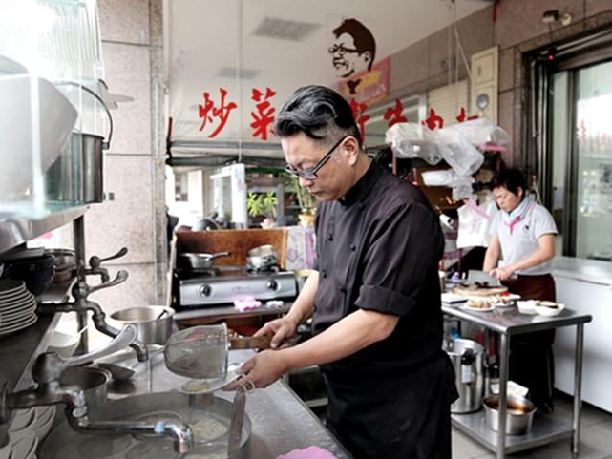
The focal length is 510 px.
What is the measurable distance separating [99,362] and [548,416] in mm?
3068

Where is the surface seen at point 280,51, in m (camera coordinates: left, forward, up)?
(0.31, 6.19, 2.16)

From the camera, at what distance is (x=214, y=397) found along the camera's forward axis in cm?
162

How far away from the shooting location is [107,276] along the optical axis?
1.78 m

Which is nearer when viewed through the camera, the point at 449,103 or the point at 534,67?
the point at 534,67

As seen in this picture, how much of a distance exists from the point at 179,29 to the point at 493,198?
3.67 metres

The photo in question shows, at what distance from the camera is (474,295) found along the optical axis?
360 cm

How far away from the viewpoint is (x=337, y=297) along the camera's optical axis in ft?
6.00

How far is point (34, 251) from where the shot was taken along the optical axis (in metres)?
1.60

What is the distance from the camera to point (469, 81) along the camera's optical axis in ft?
17.5

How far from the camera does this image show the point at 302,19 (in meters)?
5.24

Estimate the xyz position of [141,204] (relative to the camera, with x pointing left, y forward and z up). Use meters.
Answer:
(1.14, 3.55, 0.17)

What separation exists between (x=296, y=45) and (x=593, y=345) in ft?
14.3

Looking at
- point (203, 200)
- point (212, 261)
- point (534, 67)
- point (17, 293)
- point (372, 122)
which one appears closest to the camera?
point (17, 293)

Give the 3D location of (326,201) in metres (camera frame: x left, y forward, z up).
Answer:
(-0.08, 2.05, 0.11)

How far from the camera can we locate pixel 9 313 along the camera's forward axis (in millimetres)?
1096

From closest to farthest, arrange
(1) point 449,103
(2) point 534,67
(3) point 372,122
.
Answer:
1. (2) point 534,67
2. (1) point 449,103
3. (3) point 372,122

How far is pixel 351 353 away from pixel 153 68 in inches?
108

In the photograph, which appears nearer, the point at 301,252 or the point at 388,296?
the point at 388,296

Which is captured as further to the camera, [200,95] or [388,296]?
[200,95]

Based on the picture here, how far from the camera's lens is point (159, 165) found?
357cm

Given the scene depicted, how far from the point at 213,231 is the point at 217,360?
106 inches

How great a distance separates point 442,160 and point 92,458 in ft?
14.1
